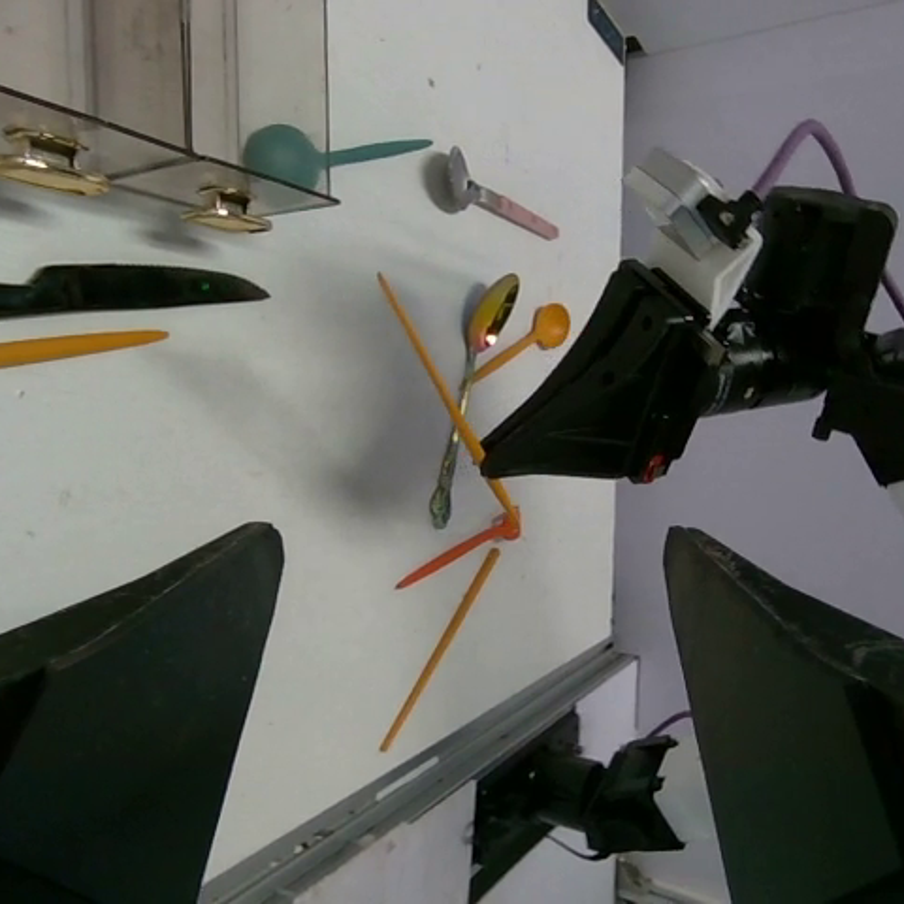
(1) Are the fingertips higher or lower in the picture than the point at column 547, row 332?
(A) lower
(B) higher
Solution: (A)
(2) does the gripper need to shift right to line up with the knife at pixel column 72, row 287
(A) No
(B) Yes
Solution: (A)
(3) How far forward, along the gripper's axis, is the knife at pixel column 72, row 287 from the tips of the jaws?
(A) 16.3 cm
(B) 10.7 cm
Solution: (A)
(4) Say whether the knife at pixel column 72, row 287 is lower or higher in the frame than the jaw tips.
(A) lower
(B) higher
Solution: (B)
